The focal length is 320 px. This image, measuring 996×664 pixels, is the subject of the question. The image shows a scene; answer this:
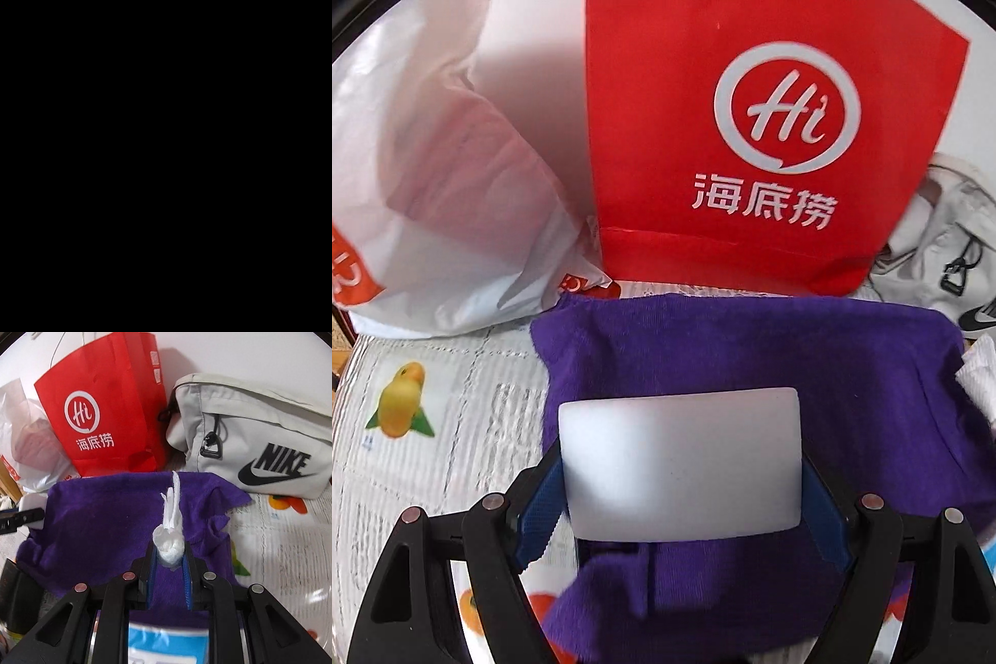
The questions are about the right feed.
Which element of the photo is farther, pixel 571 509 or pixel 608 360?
pixel 608 360

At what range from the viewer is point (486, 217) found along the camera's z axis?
150 mm

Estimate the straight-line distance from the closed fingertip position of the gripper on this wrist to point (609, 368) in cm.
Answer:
7.4

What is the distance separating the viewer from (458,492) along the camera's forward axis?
14.9 centimetres

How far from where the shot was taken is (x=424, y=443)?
164mm

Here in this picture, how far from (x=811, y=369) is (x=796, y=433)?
0.14 metres

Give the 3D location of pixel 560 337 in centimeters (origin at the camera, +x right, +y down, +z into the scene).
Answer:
(-6.1, 0.2, 18.0)

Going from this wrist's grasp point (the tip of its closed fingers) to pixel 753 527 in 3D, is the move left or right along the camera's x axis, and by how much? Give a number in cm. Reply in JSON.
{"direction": "right", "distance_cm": 2.2}

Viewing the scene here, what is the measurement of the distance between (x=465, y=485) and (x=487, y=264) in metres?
0.14

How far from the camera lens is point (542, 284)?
0.21 metres

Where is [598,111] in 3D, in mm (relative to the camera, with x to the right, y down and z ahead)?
(-38, -127, 145)

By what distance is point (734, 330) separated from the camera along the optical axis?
8.21 inches

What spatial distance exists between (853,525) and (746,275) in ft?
0.67

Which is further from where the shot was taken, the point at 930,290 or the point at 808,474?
the point at 930,290

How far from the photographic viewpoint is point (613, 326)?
0.628 ft

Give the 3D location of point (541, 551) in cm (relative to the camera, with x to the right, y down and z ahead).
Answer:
(-3.5, 5.9, 6.6)

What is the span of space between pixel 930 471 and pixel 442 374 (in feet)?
1.28

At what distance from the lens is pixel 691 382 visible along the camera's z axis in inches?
7.90

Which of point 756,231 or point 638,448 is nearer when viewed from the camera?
point 638,448

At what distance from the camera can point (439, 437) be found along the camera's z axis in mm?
168

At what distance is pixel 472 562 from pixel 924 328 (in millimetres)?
341

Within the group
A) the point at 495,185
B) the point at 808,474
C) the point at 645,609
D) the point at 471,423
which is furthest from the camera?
the point at 471,423

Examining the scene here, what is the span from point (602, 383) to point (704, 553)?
11.3 centimetres

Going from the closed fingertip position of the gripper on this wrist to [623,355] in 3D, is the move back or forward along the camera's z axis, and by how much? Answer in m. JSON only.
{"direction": "forward", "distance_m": 0.068}

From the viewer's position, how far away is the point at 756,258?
223 mm

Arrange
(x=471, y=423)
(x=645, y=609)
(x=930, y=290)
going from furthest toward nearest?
(x=930, y=290) → (x=471, y=423) → (x=645, y=609)

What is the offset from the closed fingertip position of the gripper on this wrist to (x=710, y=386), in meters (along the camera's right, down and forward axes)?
(0.023, -0.009, 0.073)
